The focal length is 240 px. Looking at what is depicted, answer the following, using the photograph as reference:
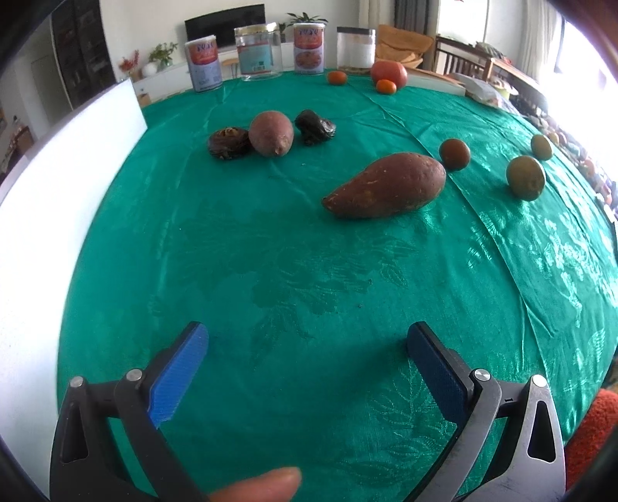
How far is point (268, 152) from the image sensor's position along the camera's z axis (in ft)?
0.563

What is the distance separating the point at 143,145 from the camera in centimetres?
24.4

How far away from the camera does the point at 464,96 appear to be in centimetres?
38.5

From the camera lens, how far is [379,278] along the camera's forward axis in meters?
0.129

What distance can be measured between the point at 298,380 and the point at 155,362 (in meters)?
0.063

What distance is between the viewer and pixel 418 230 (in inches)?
5.82

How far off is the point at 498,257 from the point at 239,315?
0.179m

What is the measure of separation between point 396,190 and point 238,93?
0.352 meters

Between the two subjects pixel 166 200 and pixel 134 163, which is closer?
pixel 166 200

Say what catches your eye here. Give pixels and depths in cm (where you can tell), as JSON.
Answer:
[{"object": "large sweet potato", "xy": [386, 184], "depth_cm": 13.3}, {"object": "small reddish-brown fruit", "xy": [454, 153], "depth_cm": 17.5}, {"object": "smaller sweet potato", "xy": [270, 132], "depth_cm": 16.8}, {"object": "clear glass jar", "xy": [258, 51]}, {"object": "clear canister", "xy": [356, 47]}, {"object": "large red fruit", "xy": [389, 74], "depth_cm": 30.8}]

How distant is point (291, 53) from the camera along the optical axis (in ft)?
1.230

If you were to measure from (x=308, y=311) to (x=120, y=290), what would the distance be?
0.422ft

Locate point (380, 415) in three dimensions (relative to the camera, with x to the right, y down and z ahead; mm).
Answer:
(34, 73, 88)

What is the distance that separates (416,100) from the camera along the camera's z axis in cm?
30.8

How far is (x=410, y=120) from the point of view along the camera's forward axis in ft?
0.825

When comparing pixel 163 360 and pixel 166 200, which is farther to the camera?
pixel 166 200

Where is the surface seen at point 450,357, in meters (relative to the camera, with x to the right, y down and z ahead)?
(0.055, 0.039, 0.073)

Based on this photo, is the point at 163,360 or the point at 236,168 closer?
the point at 163,360
